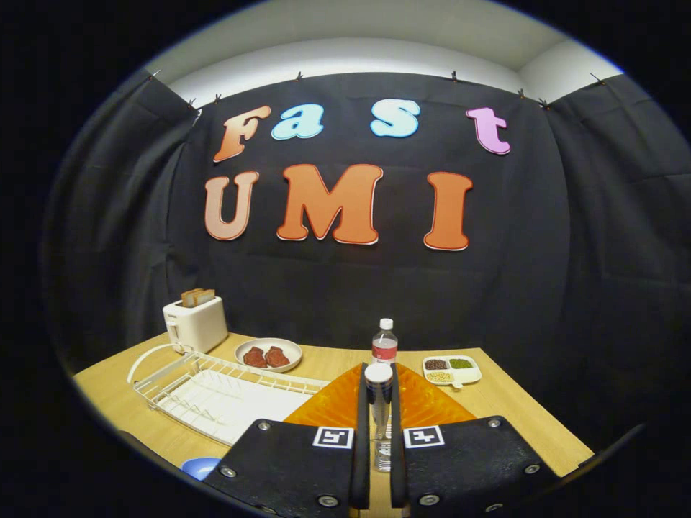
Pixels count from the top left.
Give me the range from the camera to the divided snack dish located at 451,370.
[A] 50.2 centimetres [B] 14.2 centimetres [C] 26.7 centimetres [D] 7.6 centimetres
[A]
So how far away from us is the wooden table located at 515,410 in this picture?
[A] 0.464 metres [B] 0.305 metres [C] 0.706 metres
[B]
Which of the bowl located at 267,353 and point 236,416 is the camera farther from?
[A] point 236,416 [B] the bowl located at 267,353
[B]
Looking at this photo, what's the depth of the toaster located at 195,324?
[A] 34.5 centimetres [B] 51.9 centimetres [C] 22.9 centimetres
[B]
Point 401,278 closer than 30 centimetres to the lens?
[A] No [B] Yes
[A]
